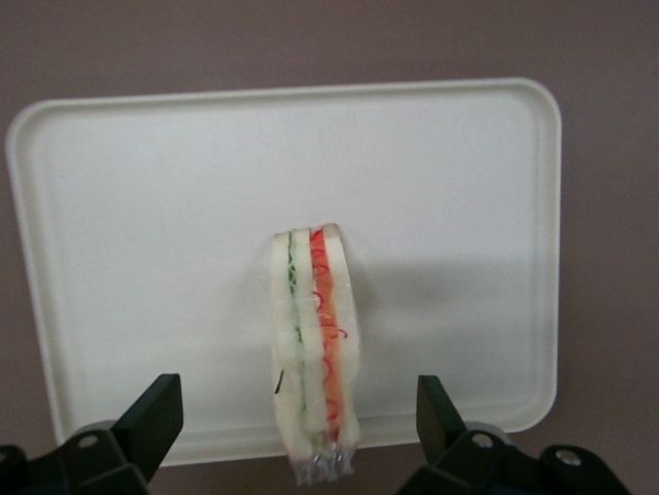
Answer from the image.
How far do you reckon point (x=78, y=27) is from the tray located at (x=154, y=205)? 12.5 centimeters.
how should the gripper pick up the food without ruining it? close gently on its sides with light, even pressure, since it looks soft and could squash.
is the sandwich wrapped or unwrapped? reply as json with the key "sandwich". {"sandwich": "wrapped"}
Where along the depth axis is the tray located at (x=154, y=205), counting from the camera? 28.0 centimeters.
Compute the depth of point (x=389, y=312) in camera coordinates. 30.3 centimeters.
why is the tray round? it isn't round, it's a rectangle with rounded corners.
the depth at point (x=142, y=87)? 27.1 centimeters.
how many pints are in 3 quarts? 6 pints
